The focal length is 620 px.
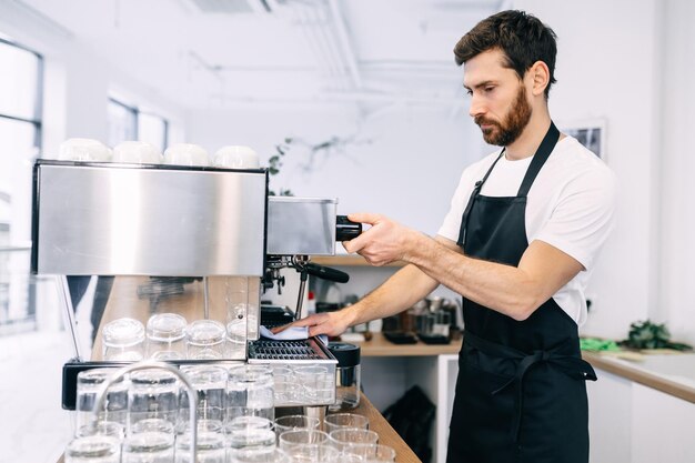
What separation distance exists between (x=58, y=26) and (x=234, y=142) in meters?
4.29

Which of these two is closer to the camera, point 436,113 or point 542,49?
point 542,49

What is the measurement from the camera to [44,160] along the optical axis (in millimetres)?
1072

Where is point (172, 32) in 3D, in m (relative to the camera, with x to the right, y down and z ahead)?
(-1.61, -1.83, 5.73)

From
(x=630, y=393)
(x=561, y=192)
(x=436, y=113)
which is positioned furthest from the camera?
(x=436, y=113)

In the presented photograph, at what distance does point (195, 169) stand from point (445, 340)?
229 cm

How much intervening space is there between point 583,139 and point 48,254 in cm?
283

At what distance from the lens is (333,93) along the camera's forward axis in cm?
805

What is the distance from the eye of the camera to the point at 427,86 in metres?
8.00

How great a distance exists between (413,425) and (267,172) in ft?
7.60

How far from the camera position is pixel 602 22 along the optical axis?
3227 millimetres

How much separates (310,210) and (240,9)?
13.9 ft

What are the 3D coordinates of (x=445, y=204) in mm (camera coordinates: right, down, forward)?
(1461, -396, 9266)

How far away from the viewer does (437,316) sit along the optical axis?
10.8 ft

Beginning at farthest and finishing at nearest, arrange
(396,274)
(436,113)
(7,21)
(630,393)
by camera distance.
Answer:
(436,113) → (7,21) → (630,393) → (396,274)

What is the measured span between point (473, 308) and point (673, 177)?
1.93 metres

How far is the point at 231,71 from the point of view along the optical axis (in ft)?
24.7

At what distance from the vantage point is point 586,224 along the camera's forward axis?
58.0 inches

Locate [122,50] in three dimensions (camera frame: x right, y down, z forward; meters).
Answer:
(-2.35, -1.89, 6.52)

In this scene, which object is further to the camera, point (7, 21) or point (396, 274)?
point (7, 21)

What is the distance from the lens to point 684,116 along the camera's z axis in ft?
9.94

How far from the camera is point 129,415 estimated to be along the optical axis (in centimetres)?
101

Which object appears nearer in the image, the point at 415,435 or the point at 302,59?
the point at 415,435
